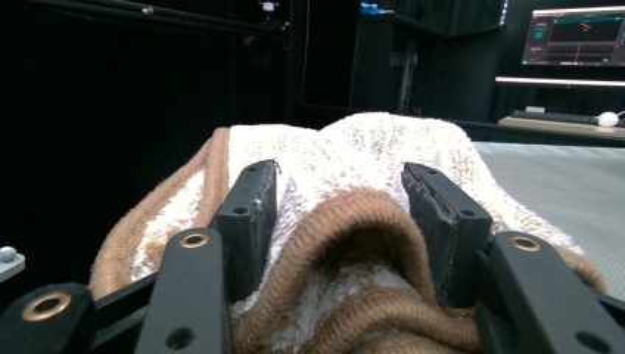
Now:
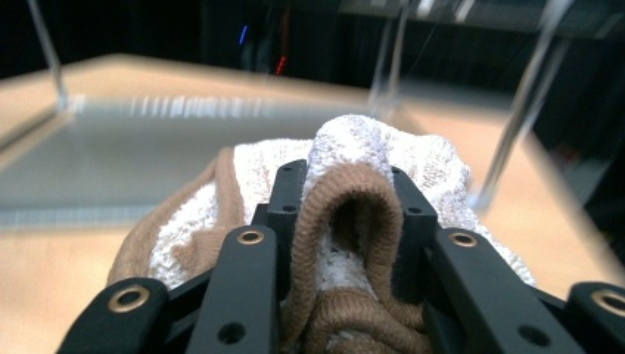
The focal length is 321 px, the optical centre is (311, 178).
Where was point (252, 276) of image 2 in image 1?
on the gripper
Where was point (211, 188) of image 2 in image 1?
moved
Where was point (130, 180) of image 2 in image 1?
out of view
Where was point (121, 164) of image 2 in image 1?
out of view
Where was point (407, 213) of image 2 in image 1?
on the gripper
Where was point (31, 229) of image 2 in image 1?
out of view
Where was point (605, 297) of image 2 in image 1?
on the gripper
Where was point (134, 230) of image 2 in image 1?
moved
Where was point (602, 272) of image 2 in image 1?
out of view
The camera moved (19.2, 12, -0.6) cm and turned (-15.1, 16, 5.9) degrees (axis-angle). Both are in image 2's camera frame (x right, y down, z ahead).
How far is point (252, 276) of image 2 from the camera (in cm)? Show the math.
Match in image 1: it moves with the camera, so can't triangulate
Depth: about 6.1 cm
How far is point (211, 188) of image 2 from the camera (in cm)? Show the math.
Match in image 1: it moved, so can't triangulate
Depth: about 16.3 cm
